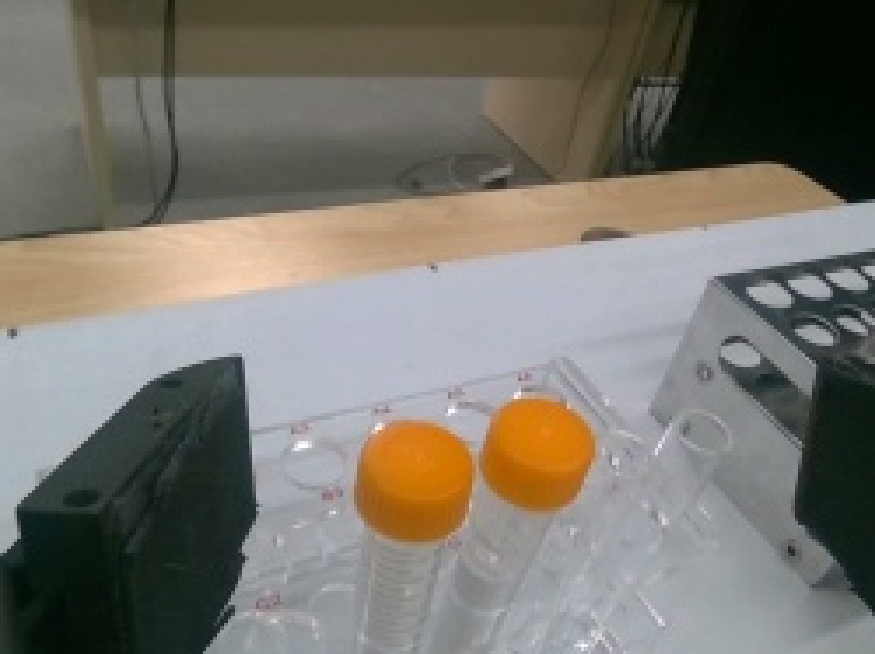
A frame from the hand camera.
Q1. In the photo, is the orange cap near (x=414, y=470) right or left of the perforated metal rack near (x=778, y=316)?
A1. left

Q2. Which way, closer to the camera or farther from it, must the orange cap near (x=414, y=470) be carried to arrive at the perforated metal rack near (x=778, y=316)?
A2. farther

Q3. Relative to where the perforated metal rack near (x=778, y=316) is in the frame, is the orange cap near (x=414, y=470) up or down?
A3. down

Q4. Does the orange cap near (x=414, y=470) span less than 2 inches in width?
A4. yes

